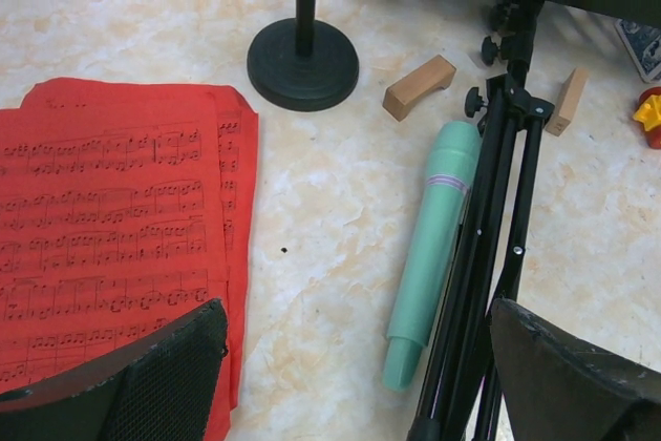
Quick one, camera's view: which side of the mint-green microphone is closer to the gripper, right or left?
left
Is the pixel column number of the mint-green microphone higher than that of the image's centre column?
yes
